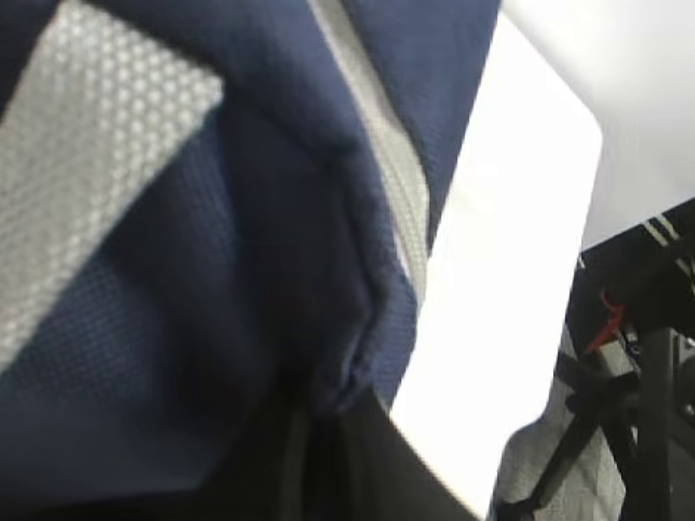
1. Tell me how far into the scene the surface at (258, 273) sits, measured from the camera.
115 millimeters
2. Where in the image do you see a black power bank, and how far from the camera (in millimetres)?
No black power bank visible
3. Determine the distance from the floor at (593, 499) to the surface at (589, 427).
159 millimeters
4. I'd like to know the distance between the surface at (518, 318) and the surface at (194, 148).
412 millimeters
